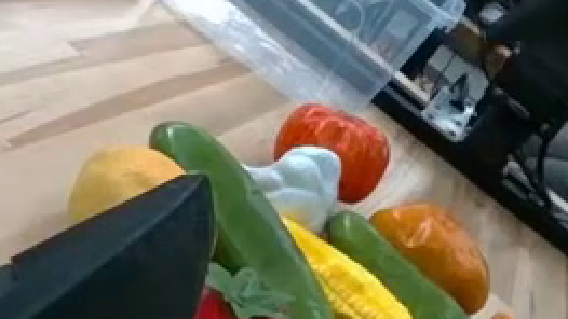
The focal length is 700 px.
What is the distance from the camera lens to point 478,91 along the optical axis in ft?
2.689

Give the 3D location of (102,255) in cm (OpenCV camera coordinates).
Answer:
(-1.9, 1.0, 8.3)

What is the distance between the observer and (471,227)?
2.147ft

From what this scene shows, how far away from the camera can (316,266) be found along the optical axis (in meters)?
0.398

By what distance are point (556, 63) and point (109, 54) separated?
0.428m

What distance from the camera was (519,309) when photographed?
57.1cm

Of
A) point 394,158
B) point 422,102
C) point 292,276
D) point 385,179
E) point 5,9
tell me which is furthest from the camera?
point 422,102

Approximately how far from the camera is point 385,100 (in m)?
0.778

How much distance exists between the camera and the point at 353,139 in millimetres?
503

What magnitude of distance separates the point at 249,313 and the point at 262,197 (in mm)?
109

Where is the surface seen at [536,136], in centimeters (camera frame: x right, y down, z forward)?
(28.3, -2.4, 75.1)

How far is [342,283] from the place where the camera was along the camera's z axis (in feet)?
1.286

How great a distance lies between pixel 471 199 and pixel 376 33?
22.8 centimetres

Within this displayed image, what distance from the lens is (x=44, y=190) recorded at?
0.378m

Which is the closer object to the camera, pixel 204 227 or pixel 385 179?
pixel 204 227

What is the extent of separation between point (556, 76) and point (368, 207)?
268 millimetres

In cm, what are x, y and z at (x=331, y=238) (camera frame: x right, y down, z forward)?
(3.1, 4.9, 44.5)

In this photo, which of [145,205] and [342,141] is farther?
[342,141]

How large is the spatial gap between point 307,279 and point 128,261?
0.900ft

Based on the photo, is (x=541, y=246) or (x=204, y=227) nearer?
(x=204, y=227)

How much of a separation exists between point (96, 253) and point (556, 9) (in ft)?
1.177

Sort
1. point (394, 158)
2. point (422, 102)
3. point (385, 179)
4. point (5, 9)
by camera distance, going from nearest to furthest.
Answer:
1. point (5, 9)
2. point (385, 179)
3. point (394, 158)
4. point (422, 102)

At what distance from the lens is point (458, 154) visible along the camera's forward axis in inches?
29.74
